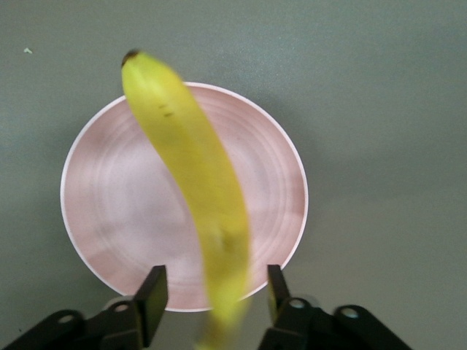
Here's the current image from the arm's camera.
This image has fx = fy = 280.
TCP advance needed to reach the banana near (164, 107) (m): 0.02
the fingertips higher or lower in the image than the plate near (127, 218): lower
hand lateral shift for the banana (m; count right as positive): -0.03
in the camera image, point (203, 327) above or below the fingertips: below
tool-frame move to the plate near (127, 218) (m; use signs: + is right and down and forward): [-0.08, -0.01, 0.08]
